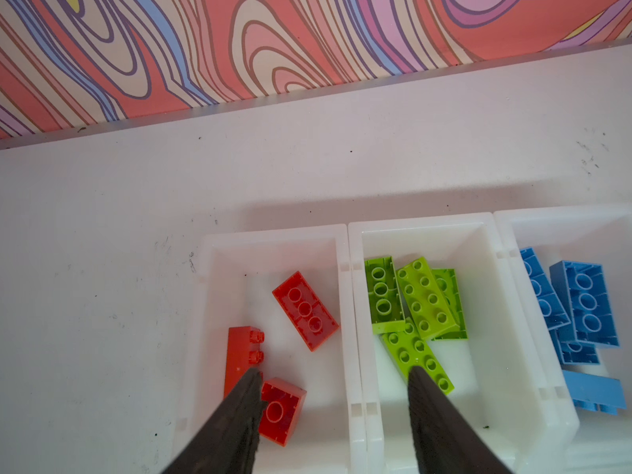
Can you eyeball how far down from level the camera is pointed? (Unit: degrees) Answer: 66
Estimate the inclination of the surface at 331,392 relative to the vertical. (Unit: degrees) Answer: 90
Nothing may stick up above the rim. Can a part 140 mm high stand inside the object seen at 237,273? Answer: no
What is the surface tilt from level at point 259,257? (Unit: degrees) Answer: 89
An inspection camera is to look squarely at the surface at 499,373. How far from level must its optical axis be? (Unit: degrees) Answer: 1
